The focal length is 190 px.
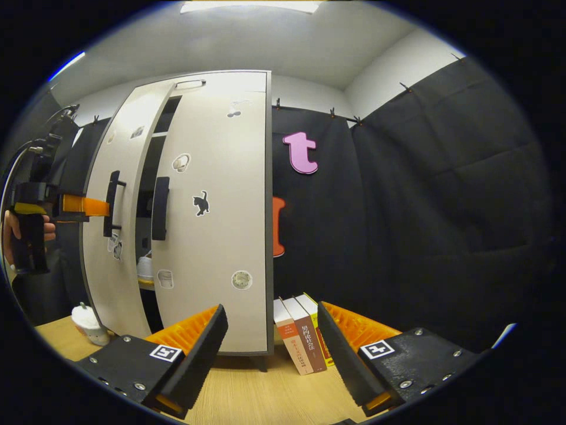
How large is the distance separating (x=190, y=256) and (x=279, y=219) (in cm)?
54.4

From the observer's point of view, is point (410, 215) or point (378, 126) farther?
point (378, 126)

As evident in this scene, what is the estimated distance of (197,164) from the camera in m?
0.372

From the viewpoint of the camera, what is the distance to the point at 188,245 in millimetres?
343

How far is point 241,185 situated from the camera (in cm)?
38.7

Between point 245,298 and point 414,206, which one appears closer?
point 245,298

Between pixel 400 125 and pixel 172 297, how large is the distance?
114.4 cm

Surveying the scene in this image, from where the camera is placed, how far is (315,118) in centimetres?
101.9

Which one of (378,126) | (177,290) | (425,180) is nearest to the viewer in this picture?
(177,290)

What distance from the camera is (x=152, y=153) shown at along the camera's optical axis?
516 mm

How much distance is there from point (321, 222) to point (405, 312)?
0.645 metres

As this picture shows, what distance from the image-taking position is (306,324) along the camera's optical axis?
1.158 feet

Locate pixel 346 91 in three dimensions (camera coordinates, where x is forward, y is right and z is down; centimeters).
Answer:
(165.5, 76.1, -157.6)

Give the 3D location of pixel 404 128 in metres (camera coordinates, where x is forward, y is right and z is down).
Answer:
(0.676, 0.592, -0.457)

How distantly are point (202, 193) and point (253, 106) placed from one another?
303mm

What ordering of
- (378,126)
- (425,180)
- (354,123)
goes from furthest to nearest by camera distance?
(354,123) > (378,126) > (425,180)

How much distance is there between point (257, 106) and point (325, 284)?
2.840 feet

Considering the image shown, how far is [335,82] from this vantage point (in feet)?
5.242

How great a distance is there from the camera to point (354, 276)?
860 millimetres

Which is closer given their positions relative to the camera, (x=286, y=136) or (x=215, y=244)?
(x=215, y=244)

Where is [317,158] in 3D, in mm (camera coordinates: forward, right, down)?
(953, 187, -326)

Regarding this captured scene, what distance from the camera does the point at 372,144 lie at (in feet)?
3.033

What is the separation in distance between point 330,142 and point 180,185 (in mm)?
895
